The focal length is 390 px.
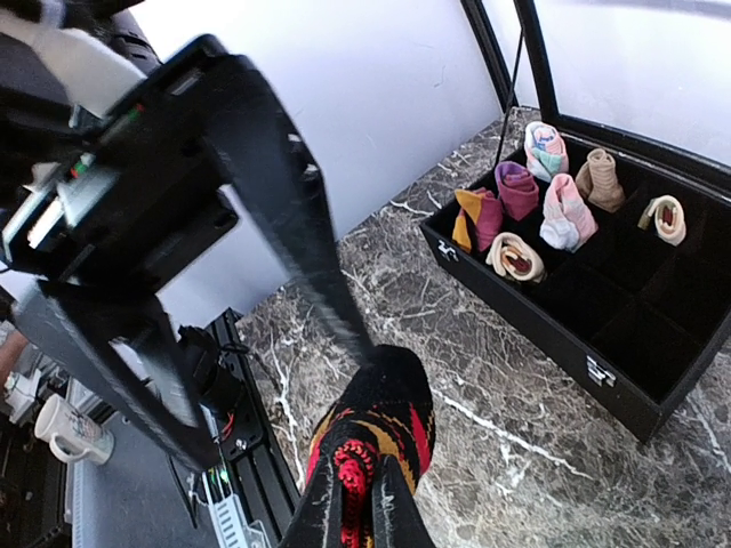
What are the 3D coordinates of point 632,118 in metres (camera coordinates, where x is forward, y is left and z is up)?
(0.491, -0.451, 0.255)

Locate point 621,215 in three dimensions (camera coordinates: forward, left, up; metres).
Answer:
(0.366, -0.300, 0.067)

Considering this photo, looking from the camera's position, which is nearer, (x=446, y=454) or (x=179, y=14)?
(x=446, y=454)

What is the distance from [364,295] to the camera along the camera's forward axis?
56.0 centimetres

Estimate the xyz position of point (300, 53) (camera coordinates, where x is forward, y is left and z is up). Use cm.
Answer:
(57.0, 8.9, 36.5)

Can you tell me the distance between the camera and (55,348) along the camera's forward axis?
0.090m

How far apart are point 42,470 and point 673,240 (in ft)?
4.123

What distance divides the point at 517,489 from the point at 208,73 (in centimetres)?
36.7

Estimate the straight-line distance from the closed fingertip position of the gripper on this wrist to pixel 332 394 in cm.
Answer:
38.5

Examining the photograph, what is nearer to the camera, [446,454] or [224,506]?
[446,454]

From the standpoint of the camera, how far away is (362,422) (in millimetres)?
100

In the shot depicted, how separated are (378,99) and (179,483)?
2.340 ft

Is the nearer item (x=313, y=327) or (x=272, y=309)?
(x=313, y=327)

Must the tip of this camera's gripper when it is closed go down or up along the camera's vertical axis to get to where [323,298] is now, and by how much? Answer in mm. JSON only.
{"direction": "up", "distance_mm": 46}

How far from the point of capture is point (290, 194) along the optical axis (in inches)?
3.55

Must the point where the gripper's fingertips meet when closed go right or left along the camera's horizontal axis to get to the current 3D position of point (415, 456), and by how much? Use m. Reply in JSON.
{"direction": "right", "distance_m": 0.017}

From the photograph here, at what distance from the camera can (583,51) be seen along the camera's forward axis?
48.5cm

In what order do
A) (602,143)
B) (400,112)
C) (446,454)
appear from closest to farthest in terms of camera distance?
(446,454), (602,143), (400,112)

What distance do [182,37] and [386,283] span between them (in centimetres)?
48.9

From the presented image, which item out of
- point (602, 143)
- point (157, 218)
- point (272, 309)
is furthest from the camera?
point (272, 309)

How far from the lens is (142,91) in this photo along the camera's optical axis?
87 mm

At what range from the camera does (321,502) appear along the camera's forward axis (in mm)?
70

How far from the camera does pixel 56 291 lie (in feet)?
0.297

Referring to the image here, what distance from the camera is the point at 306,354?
537mm

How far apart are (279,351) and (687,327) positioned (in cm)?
52.0

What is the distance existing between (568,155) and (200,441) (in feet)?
1.745

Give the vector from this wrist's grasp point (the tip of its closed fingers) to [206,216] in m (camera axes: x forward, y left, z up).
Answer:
(0.042, 0.055, 0.073)
